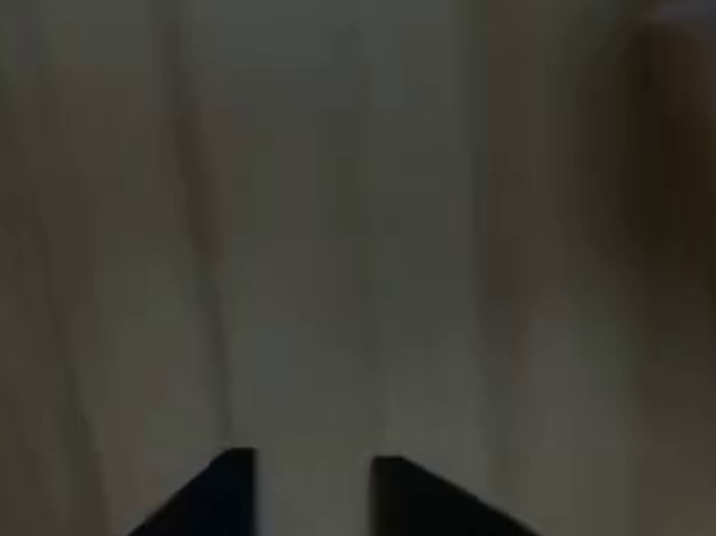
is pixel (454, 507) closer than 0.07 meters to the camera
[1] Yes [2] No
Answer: 2
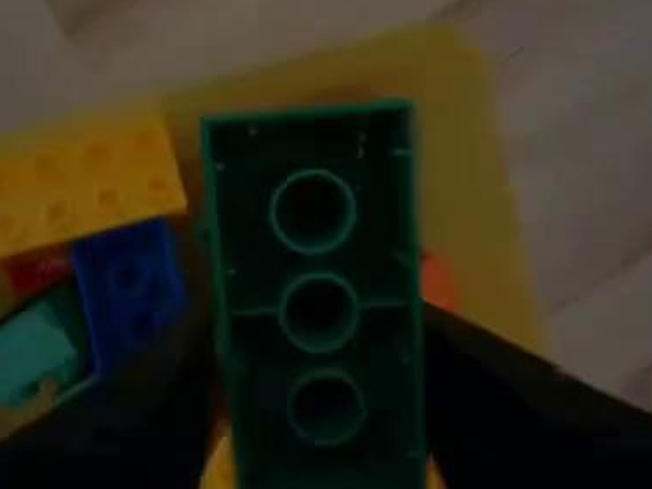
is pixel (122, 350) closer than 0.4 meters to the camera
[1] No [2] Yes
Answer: 2
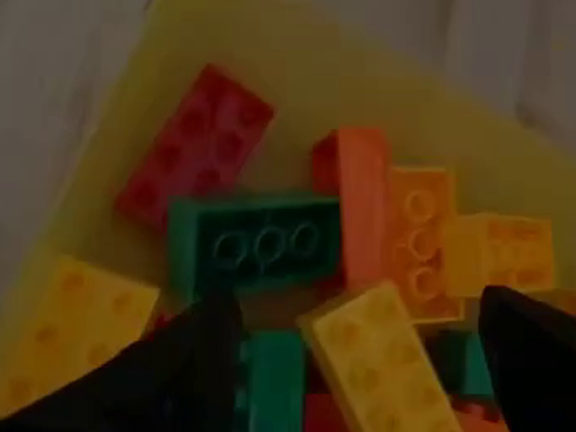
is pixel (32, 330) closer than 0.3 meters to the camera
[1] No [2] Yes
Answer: 2
